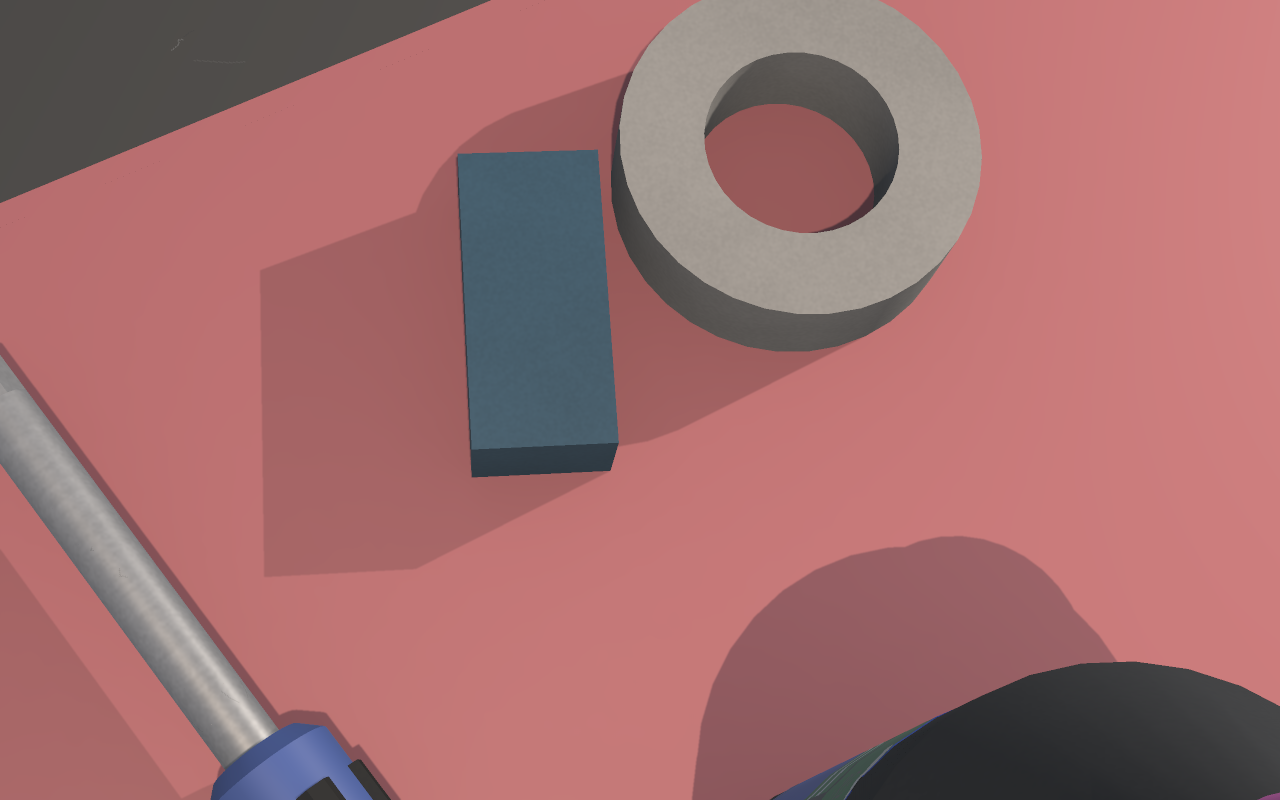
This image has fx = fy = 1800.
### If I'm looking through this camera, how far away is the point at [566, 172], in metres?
About 0.289 meters.

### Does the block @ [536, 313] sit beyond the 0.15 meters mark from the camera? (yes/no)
Yes.

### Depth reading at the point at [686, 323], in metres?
About 0.302 meters.

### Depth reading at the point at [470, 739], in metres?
About 0.279 meters.

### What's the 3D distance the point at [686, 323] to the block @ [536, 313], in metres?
About 0.031 meters.

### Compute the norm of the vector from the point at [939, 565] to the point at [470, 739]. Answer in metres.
About 0.081 meters.

